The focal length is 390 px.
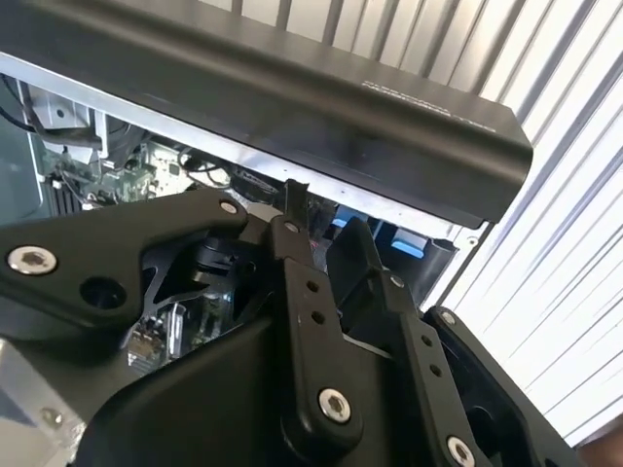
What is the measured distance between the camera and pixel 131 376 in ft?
0.222

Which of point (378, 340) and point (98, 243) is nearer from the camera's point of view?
point (98, 243)

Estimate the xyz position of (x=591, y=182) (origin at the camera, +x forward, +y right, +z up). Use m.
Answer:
(0.300, 0.221, 0.039)

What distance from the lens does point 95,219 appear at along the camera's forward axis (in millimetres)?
82

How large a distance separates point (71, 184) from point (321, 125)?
38.0cm

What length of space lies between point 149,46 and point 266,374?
0.159 m

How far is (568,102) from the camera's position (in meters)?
0.275

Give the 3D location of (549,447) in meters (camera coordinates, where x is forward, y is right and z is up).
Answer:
(0.079, 0.050, -0.045)

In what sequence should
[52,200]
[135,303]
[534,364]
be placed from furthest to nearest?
[52,200] > [534,364] > [135,303]

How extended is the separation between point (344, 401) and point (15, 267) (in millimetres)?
60

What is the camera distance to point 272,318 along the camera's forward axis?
8.7 centimetres

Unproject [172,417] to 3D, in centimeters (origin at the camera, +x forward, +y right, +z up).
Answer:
(5.8, -2.1, -2.8)

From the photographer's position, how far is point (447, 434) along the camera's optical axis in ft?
0.224

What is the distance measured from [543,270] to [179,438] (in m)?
0.379

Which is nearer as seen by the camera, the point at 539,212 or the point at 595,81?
the point at 595,81

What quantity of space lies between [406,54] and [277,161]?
16.7 cm

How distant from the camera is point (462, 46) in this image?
272mm

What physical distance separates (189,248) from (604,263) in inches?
14.52

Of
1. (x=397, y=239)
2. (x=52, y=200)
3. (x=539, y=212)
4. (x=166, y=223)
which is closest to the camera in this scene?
(x=166, y=223)

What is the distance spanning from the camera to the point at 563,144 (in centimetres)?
29.1

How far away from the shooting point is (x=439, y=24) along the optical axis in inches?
10.55

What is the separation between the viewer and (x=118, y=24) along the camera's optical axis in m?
0.170
